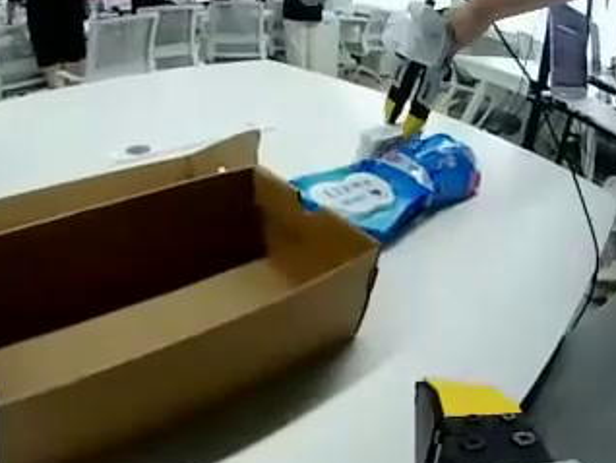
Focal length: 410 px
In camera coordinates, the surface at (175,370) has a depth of 7.8 inches.
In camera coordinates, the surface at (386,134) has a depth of 22.5 inches.
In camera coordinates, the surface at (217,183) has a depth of 13.7 inches.
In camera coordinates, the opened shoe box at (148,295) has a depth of 13.0 inches.
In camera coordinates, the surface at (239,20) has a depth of 123.5 inches.
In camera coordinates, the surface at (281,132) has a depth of 27.6 inches.
